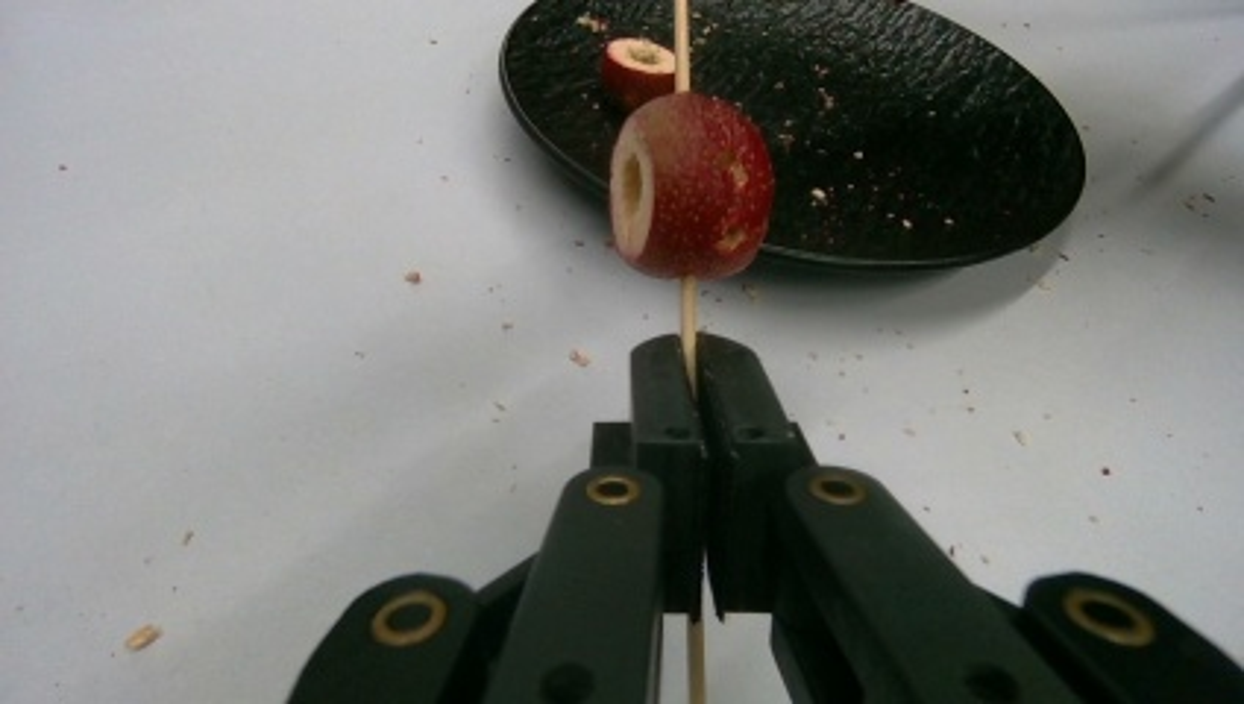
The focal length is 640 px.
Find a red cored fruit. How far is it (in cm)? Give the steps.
Pixel: (690, 183)
Opposite edges: (692, 92), (692, 274)
Span in pixels = 274 − 92 = 182 px
Actual span ≈ 2.4 cm
Distance from the camera = focal length × actual span / span in pixels = 640 × 2.4 / 182 = 8.4 cm
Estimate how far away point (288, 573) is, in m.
0.13
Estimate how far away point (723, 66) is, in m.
0.26
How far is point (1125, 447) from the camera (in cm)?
16.6
